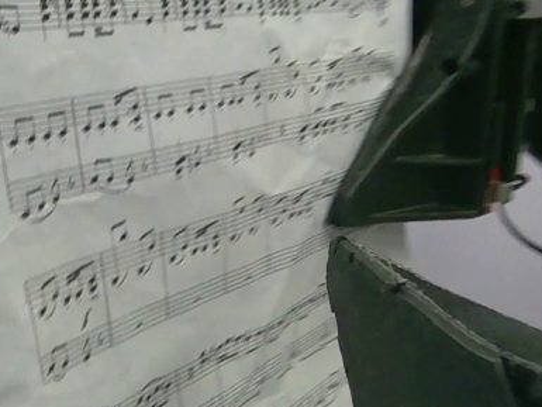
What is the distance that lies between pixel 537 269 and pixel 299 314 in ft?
2.213

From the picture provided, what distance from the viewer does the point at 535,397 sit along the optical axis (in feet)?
0.233

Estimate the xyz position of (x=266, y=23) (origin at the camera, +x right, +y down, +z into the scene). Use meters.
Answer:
(-0.002, -0.057, 0.194)

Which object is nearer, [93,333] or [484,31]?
[93,333]

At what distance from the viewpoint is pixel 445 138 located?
268 mm

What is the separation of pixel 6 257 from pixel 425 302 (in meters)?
0.088

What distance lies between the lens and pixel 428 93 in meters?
0.253

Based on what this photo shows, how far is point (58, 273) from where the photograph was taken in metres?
0.143

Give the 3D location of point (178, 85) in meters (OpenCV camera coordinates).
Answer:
(-0.026, -0.033, 0.166)

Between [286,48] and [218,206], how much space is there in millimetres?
59

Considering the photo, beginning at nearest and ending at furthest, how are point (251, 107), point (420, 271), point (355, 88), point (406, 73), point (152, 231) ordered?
point (152, 231) < point (251, 107) < point (355, 88) < point (406, 73) < point (420, 271)

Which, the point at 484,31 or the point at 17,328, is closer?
the point at 17,328

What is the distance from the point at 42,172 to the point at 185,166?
4.5 centimetres

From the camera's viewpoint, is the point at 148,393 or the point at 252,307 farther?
the point at 252,307

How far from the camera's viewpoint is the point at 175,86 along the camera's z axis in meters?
0.166

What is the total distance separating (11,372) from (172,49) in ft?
0.304

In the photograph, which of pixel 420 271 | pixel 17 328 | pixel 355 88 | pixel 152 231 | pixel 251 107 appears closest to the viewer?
pixel 17 328

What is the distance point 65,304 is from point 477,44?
19.8cm

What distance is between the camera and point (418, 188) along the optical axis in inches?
10.16

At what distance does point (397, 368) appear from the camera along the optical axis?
110 millimetres

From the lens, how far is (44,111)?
135 millimetres

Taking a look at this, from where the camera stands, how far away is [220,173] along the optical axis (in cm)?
18.4

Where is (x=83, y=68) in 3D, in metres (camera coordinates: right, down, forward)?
(-0.046, -0.033, 0.142)
